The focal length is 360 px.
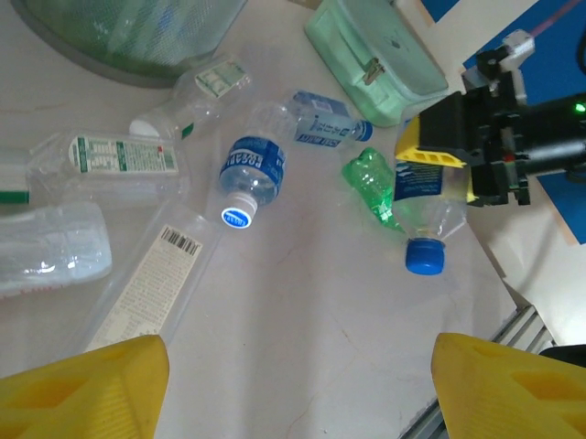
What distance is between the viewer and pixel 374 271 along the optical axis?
1.551ft

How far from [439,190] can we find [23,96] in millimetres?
366

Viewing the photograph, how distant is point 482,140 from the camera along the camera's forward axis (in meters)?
0.270

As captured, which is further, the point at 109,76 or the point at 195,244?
the point at 109,76

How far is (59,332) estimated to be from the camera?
0.248 m

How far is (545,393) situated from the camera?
7.0 centimetres

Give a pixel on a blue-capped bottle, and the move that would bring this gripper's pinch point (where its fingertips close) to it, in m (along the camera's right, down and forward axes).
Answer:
(423,208), offset (0.105, -0.043, 0.202)

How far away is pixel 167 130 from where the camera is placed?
330 millimetres

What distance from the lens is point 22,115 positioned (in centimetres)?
30.2

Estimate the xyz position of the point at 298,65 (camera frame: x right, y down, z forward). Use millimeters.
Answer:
(8, -259, 604)

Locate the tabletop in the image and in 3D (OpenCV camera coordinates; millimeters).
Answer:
(311,338), at (19, 122, 367)

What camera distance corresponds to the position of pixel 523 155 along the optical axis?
0.862 ft

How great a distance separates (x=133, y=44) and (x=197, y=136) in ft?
0.352

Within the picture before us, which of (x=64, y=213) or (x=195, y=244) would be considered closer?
(x=64, y=213)

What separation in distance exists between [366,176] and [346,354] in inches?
9.25

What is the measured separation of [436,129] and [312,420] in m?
0.276

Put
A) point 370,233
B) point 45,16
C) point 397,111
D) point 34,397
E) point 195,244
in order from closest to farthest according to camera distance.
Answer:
point 34,397, point 195,244, point 45,16, point 370,233, point 397,111

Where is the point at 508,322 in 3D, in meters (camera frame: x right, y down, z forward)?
(0.376, 0.181, 0.624)

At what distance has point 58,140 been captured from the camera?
0.838ft
